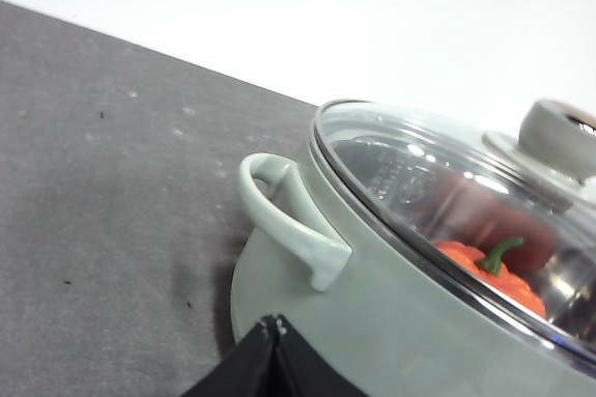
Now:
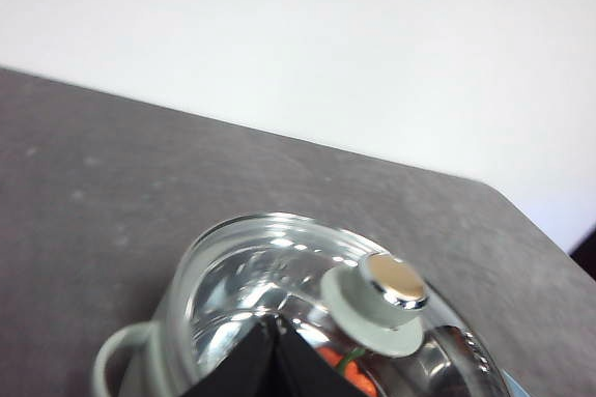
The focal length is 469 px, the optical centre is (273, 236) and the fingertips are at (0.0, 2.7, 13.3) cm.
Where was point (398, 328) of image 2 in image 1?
[585, 182]
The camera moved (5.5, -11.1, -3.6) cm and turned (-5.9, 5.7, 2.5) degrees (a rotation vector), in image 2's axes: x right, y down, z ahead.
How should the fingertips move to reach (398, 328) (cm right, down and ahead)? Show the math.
Match in image 1: (585, 182)
Lens distortion: small
With the camera's turn undone = (585, 182) rotated by (5.9, -5.7, -2.5) degrees = (523, 125)
Shift in y = 125 - 328 = -203 px
Pixels from centre = 125 - 236 = -111 px
Depth = (focal length × move down - pixels from centre × move ahead) / shift = (469 × (-11.1) - (-111) × (-3.6)) / (-203) = (-5205.9 - 399.6) / (-203) = -5605.5 / (-203) = 27.6 cm
Right of the camera = (x - centre x) × depth / focal length = (398 - 273) × 27.6 / 469 = 7.4 cm
Down from the camera = (y - centre y) × depth / focal length = (328 - 236) × 27.6 / 469 = 5.4 cm
Offset = (right, down, depth) - fingertips = (7.4, 5.4, 27.6) - (0.0, 2.7, 13.3) = (7.4, 2.7, 14.3) cm
Is that point where the fingertips would close? no
